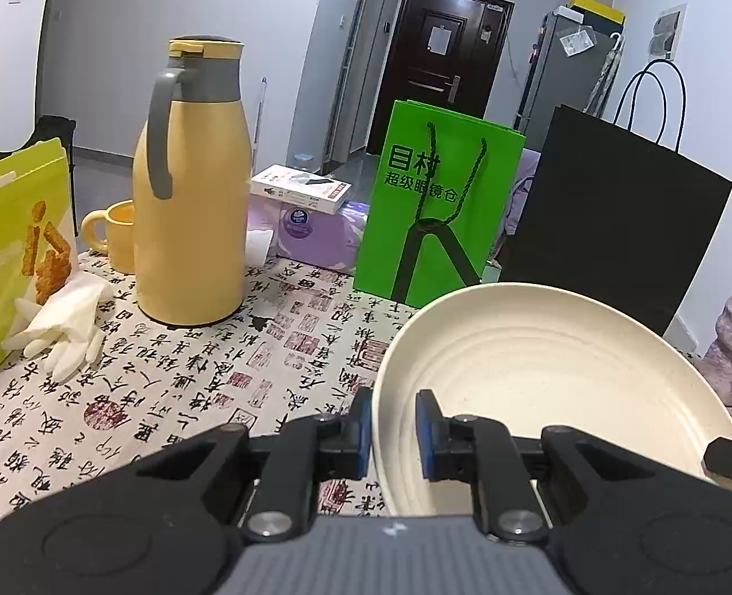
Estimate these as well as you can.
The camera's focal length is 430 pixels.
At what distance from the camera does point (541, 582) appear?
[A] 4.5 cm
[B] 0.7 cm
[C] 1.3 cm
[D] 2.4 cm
[A]

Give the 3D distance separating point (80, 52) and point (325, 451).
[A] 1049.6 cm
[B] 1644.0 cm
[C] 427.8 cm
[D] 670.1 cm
[C]

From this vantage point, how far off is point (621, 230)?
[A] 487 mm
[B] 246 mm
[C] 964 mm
[A]

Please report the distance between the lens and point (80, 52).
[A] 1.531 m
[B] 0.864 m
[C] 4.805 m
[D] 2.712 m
[D]

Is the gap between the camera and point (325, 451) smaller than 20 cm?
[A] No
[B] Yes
[B]

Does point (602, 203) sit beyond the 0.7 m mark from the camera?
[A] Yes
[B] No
[B]

